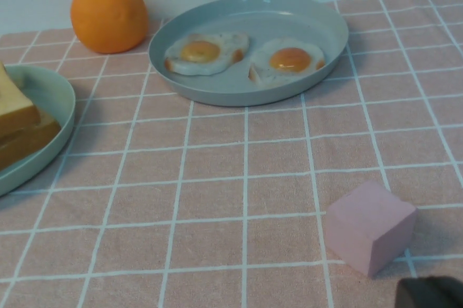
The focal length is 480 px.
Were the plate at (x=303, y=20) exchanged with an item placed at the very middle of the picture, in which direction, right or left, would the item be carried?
Right.
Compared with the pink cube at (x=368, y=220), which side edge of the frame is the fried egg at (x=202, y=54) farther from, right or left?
Right.
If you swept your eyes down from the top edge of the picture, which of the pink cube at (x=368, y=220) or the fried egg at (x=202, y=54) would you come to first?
The fried egg.
